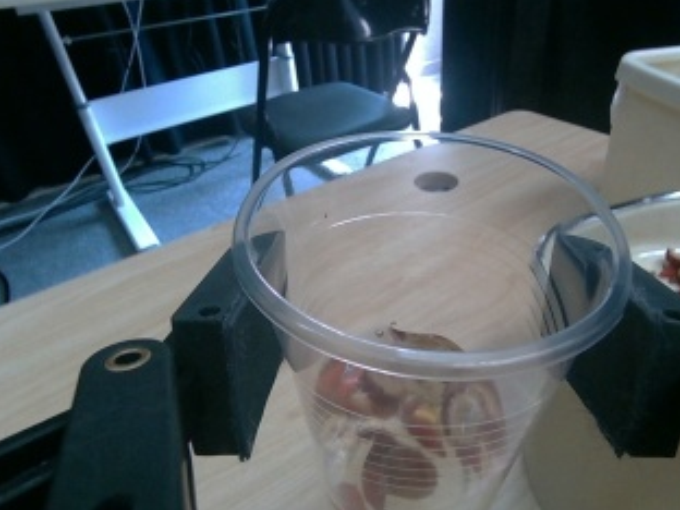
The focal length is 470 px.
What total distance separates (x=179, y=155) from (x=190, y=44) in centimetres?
46.5

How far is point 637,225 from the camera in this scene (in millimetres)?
222

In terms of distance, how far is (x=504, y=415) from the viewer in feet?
0.235

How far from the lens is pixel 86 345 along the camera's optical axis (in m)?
0.369

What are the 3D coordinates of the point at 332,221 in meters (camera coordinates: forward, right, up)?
(0.122, -0.002, 0.009)

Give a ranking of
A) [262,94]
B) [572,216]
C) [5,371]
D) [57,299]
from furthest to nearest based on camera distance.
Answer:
[262,94]
[57,299]
[5,371]
[572,216]

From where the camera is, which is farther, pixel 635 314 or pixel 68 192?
pixel 68 192

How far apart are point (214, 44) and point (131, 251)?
93.5 cm

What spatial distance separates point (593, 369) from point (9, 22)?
2091 millimetres

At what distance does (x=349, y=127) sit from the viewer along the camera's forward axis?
111.6 centimetres

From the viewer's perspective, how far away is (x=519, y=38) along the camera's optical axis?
55.57 inches

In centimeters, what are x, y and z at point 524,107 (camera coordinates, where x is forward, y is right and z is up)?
(157.1, 63.1, 50.4)

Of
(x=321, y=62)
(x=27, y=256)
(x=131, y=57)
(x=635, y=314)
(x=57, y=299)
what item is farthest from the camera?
(x=321, y=62)

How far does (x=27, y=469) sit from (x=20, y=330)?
0.390 metres

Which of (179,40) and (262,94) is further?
(179,40)

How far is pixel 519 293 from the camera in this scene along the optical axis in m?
0.119

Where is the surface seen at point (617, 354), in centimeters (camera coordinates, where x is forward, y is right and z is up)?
(7.8, 4.8, -1.7)

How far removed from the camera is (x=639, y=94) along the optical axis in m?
0.344

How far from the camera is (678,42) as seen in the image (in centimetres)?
115.4

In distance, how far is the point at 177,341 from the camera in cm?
7.4

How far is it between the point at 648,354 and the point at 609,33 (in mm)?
1573

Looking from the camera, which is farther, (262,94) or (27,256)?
(27,256)

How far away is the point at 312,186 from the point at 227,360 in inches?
1.95
